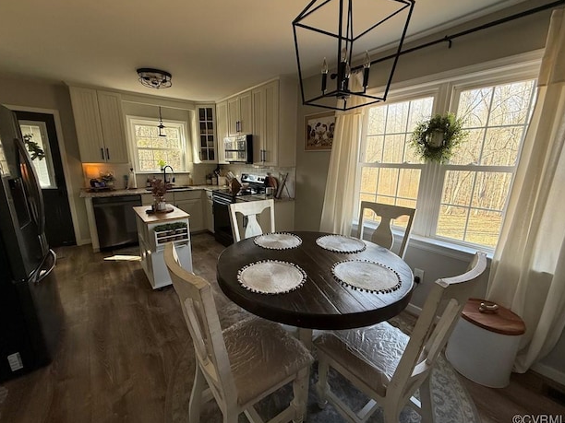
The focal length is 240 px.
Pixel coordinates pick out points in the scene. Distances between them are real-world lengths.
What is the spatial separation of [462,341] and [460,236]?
0.89m

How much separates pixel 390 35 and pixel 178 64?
2228 millimetres

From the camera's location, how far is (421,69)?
215 cm

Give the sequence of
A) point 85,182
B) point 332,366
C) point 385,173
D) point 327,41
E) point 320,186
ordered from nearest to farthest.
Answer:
1. point 332,366
2. point 327,41
3. point 385,173
4. point 320,186
5. point 85,182

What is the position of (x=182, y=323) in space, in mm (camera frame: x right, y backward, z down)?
(-900, -2153, 1011)

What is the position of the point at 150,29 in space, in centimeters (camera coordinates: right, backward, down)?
(-111, -201, -153)

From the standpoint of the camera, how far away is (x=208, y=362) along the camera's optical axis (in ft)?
3.62

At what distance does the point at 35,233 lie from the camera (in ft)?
5.92

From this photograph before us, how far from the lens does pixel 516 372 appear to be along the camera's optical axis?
1711 mm

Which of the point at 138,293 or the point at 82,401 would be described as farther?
the point at 138,293

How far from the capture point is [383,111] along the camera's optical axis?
2.58m

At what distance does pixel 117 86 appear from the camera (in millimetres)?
3604

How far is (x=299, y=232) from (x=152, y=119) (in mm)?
3970

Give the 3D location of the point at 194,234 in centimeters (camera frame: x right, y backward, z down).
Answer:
(-171, -464, 44)

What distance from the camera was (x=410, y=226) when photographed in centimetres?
196

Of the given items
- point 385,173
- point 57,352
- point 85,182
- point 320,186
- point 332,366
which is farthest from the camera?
point 85,182

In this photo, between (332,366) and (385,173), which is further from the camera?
(385,173)

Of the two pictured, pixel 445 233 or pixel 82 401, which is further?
pixel 445 233

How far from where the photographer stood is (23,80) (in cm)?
333

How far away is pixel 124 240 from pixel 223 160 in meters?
2.18

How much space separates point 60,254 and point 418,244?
189 inches

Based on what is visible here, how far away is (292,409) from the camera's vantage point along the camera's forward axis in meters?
1.27

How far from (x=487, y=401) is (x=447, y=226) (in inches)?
50.8
